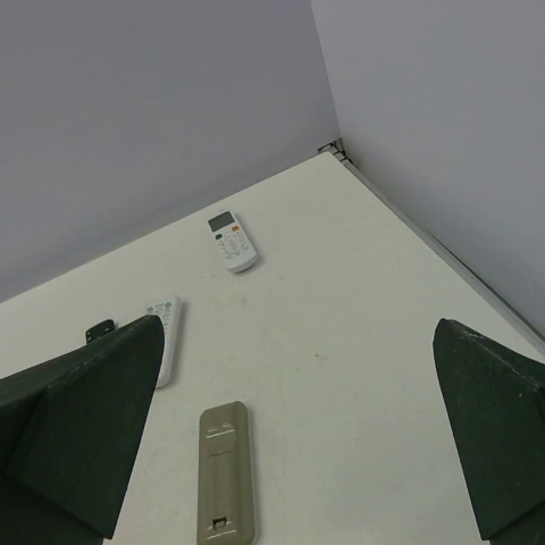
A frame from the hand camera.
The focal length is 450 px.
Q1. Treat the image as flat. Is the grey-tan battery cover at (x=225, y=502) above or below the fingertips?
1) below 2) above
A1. 1) below

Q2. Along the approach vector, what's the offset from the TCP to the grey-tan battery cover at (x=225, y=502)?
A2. 10mm

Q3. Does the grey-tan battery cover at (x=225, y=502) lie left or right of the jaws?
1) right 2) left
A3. 2) left

